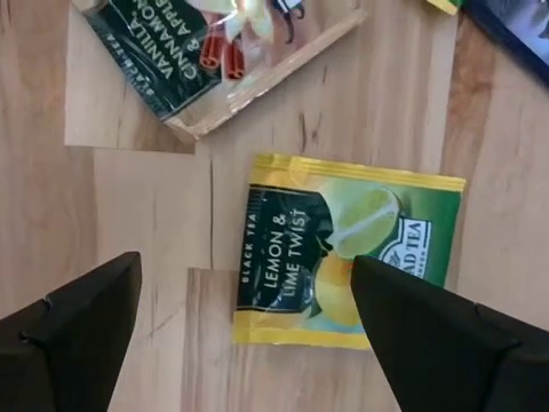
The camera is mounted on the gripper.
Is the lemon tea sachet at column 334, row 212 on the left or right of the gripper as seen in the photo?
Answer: right
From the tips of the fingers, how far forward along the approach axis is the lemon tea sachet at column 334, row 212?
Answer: 25 millimetres
